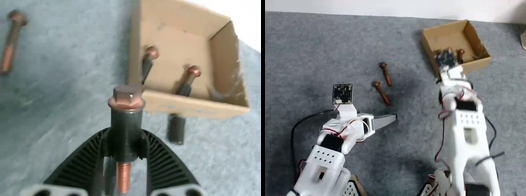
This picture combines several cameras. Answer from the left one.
How far away from the viewer does the loose black sleeve at (176, 128) sit, in cm? Format: JSON

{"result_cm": 24}

Depth of the copper bolt at (127, 98) from the viewer, in cm? Format: JSON

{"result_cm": 10}

Which is farther away in this picture, the cardboard box at (191, 104) or point (118, 73)? Format: JSON

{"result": "point (118, 73)"}

